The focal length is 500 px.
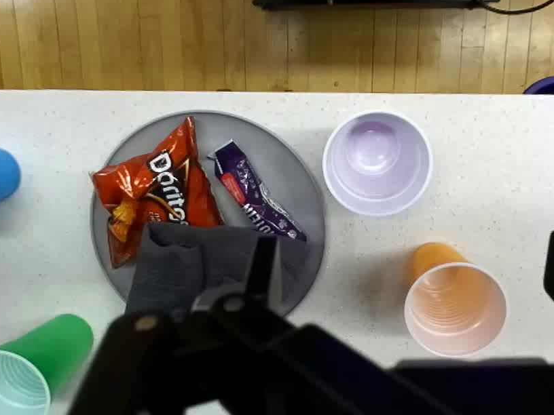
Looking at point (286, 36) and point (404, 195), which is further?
point (286, 36)

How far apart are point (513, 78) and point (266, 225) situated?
1.05 meters

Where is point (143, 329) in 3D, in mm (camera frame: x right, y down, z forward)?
(-27, 25, 106)

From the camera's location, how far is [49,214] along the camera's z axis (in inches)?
23.48

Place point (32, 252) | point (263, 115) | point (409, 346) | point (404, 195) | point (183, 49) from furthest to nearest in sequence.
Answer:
point (183, 49), point (32, 252), point (409, 346), point (263, 115), point (404, 195)

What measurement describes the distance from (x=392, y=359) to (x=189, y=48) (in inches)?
42.27

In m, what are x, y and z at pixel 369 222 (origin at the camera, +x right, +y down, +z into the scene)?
(0.103, 0.017, 0.544)

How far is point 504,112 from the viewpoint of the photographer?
0.49m

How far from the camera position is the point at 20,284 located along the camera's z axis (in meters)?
0.62

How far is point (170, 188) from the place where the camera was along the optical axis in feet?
1.65

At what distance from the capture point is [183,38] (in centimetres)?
137.1

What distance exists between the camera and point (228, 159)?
1.711 ft

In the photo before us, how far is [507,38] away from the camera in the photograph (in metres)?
1.25

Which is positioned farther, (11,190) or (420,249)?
(11,190)

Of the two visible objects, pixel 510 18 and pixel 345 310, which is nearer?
pixel 345 310

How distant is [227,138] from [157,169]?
85 mm

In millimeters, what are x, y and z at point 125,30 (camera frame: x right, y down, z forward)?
(-411, -487, 1390)

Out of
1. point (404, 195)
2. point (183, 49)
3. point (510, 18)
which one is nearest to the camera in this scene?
point (404, 195)

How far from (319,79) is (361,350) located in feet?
3.02

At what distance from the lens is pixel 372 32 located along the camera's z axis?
4.238 ft

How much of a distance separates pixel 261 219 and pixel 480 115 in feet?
0.83

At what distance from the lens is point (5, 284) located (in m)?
0.63

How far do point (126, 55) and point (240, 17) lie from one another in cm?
33.6
